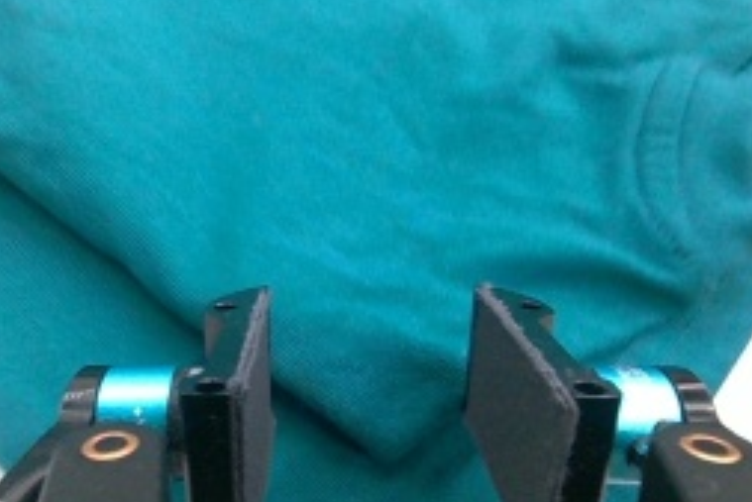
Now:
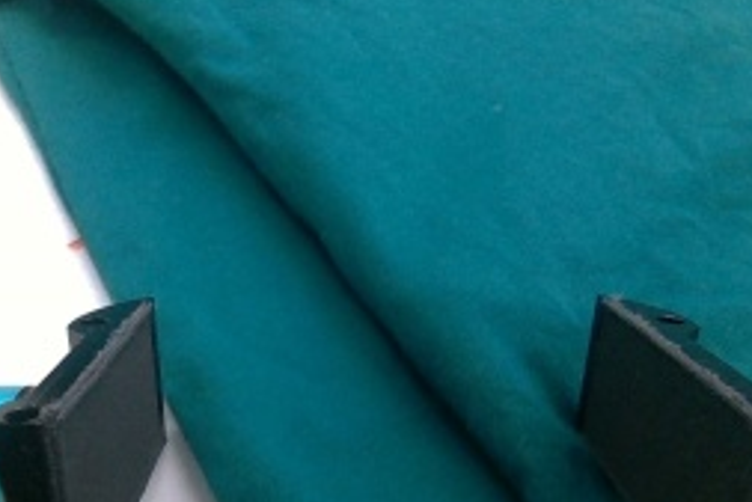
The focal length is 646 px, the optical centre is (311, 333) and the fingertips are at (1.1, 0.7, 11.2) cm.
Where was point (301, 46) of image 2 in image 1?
[59, 81]
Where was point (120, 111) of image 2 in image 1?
out of view
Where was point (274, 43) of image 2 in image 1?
[32, 82]
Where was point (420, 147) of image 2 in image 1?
[197, 169]
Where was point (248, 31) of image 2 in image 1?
[1, 74]
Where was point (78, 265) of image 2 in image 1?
out of view
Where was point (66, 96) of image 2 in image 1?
out of view
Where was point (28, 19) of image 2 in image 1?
out of view
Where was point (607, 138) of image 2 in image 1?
[353, 132]
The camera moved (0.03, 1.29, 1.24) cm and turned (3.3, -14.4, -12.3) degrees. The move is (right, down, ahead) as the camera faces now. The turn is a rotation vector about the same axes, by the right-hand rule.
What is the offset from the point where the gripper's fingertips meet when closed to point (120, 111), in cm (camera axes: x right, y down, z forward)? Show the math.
Match in image 1: out of view, so can't triangulate
Estimated depth: about 13.4 cm
Right of the camera = (x - centre x) * depth / focal length = (120 - 311) * 13.4 / 646 = -4.0 cm
Down from the camera = (y - centre y) * depth / focal length = (111 - 333) * 13.4 / 646 = -4.6 cm
From the fingertips = (right, down, depth) - fingertips = (-4.0, -4.6, 13.4) - (1.1, 0.7, 11.2) = (-5.1, -5.3, 2.2) cm
Between the fingers? no
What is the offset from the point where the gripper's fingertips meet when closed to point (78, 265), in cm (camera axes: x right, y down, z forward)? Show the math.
Match in image 1: out of view, so can't triangulate
Estimated depth: about 12.2 cm
Right of the camera = (x - centre x) * depth / focal length = (78 - 311) * 12.2 / 646 = -4.4 cm
Down from the camera = (y - centre y) * depth / focal length = (265 - 333) * 12.2 / 646 = -1.3 cm
From the fingertips = (right, down, depth) - fingertips = (-4.4, -1.3, 12.2) - (1.1, 0.7, 11.2) = (-5.5, -2.0, 1.0) cm
Between the fingers? no
